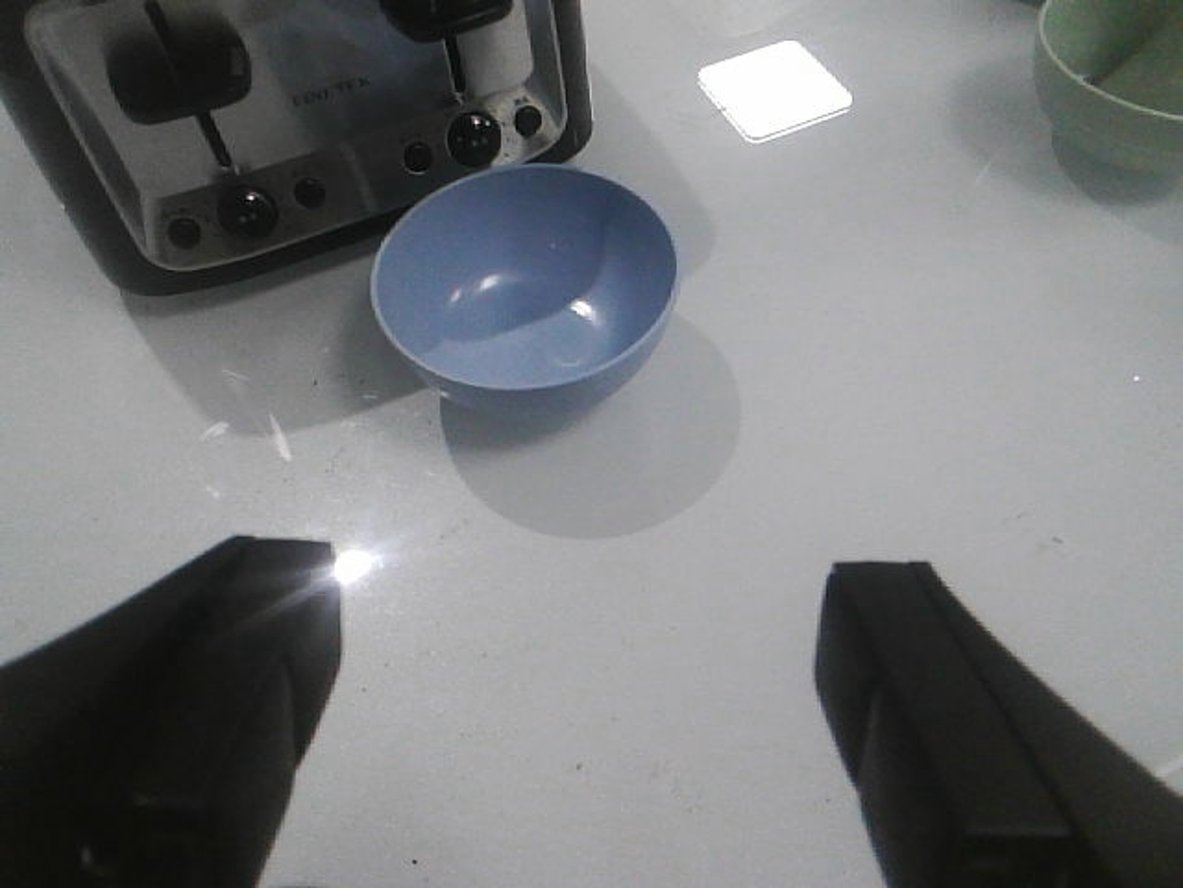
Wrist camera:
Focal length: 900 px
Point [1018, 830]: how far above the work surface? About 10.3 inches
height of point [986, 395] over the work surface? About 0.0 inches
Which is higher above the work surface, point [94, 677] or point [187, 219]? Point [94, 677]
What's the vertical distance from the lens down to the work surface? About 13.2 inches
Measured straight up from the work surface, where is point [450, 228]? About 1.7 inches
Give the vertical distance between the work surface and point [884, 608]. About 9.7 inches
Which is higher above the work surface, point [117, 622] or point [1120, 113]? Point [117, 622]
